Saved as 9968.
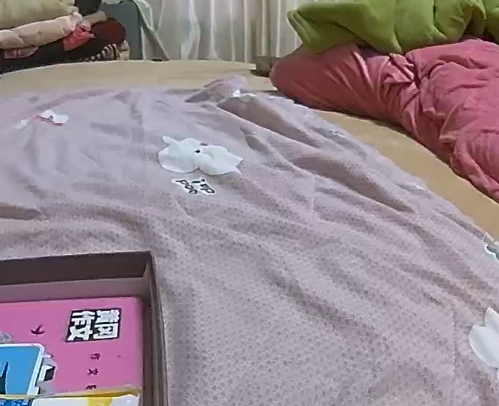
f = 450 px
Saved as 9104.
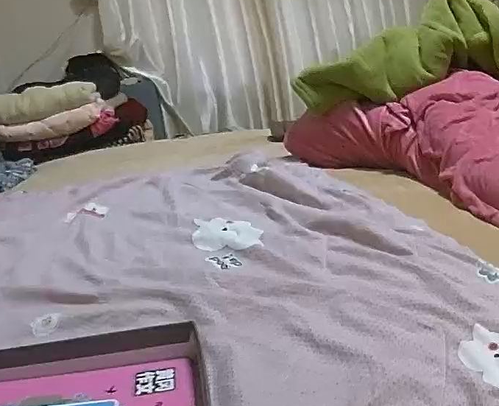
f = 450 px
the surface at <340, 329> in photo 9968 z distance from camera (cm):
26.7
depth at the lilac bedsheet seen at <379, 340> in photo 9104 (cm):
35.3
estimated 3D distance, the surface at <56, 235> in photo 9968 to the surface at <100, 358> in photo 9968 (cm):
15.1
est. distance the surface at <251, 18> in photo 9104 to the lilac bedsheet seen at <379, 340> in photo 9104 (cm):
269.4
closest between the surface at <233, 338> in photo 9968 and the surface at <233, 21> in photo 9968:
surface at <233, 338> in photo 9968
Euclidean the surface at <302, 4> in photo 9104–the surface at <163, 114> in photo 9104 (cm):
117.9
